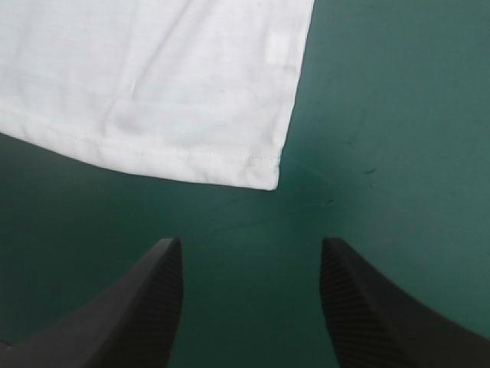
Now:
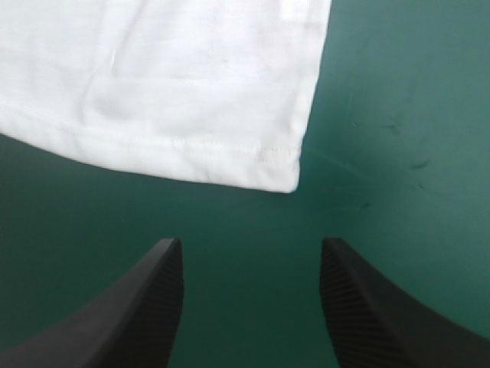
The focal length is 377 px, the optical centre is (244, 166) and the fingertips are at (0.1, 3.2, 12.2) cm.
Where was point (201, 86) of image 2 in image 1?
[203, 110]
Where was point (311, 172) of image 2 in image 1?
[287, 175]
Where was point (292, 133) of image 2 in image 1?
[274, 146]
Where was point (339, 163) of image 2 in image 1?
[309, 169]
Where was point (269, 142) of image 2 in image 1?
[255, 152]
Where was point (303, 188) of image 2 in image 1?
[281, 188]
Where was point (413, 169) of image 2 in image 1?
[365, 174]
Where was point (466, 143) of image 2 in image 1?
[404, 155]
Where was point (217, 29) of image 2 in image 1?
[217, 68]
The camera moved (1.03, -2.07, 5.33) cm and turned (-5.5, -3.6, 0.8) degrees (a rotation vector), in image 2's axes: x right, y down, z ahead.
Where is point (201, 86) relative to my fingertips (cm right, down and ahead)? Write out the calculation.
Same point in image 1: (203, 110)
Lens distortion: small
Without the rotation = (203, 110) rotated by (5.5, 3.6, -0.8) degrees = (225, 73)
Disparity in x = 225 - 201 = 24 px
Pixels from centre = 225 - 244 = -19 px
Depth = (focal length × move right - pixels from centre × move ahead) / disparity = (377 × 1.03 - (-19) × 5.33) / 24 = (388.31 - (-101.27)) / 24 = 489.58 / 24 = 20.4 cm
Right of the camera = (x - centre x) × depth / focal length = (201 - 244) × 20.4 / 377 = -2.3 cm
Down from the camera = (y - centre y) × depth / focal length = (86 - 166) × 20.4 / 377 = -4.3 cm
Offset = (right, down, depth) - fingertips = (-2.3, -4.3, 20.4) - (0.1, 3.2, 12.2) = (-2.4, -7.5, 8.2) cm
Would closing now pinch that exact spot? no
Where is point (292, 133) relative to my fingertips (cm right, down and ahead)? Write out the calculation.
Same point in image 1: (274, 146)
Lens distortion: small
Without the rotation = (274, 146) rotated by (5.5, 3.6, -0.8) degrees = (298, 109)
Disparity in y = 109 - 133 = -24 px
Pixels from centre = 109 - 166 = -57 px
Depth = (focal length × move down - pixels from centre × move ahead) / disparity = (377 × (-2.07) - (-57) × 5.33) / (-24) = (-780.39 - (-303.81)) / (-24) = -476.58 / (-24) = 19.9 cm
Right of the camera = (x - centre x) × depth / focal length = (292 - 244) × 19.9 / 377 = 2.5 cm
Down from the camera = (y - centre y) × depth / focal length = (133 - 166) × 19.9 / 377 = -1.7 cm
Offset = (right, down, depth) - fingertips = (2.5, -1.7, 19.9) - (0.1, 3.2, 12.2) = (2.4, -4.9, 7.7) cm
Would closing now pinch that exact spot? no
